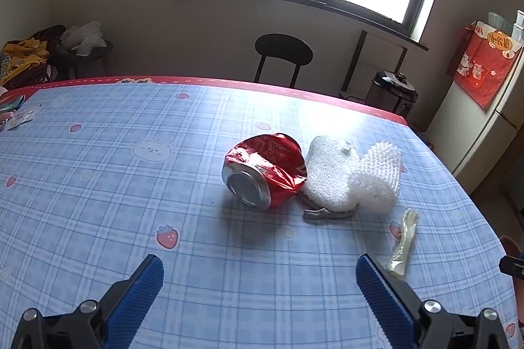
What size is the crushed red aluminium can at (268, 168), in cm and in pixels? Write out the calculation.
Physical size ≈ 10.3 cm
Edges: (230, 191), (300, 149)
Size in the image = √((300 − 230)² + (191 − 149)²) = 82 px
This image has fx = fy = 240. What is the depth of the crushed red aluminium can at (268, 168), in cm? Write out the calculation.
Distance = focal length × physical size / size in the image = 240 × 10.3 / 82 = 30.1 cm
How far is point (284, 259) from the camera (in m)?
0.25
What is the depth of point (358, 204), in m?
0.30
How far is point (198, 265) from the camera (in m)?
0.23
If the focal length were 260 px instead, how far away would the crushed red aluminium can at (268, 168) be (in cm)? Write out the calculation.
Distance = focal length × physical size / size in the image = 260 × 10.3 / 82 = 32.7 cm
